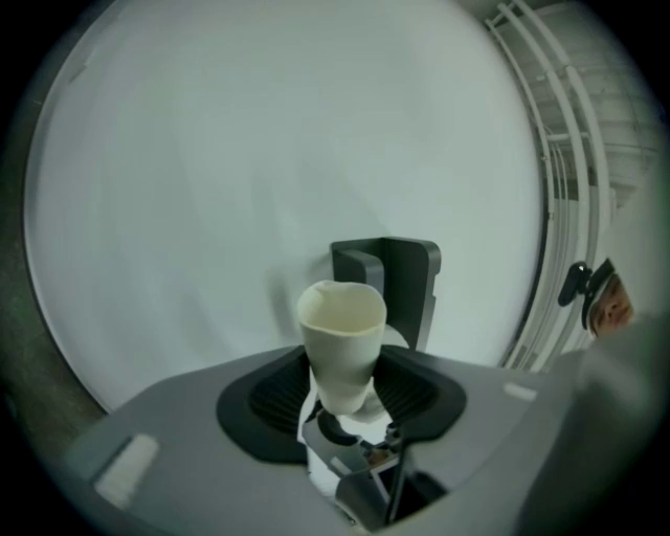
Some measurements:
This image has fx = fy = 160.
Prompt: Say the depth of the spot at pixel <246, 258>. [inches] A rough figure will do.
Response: About 7 inches

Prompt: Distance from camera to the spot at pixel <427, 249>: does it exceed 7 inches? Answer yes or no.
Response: No

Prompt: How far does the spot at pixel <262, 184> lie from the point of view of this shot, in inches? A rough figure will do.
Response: About 6 inches

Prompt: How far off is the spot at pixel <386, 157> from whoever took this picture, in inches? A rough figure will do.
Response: About 7 inches

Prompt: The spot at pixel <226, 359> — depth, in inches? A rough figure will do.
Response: About 8 inches

